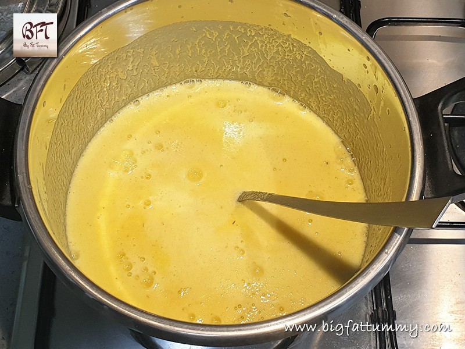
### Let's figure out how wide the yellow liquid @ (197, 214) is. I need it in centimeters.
Somewhere near 21.0 cm.

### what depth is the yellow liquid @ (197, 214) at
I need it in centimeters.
It's roughly 49.0 cm from the lens.

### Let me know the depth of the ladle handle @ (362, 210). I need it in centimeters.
Around 39.7 cm.

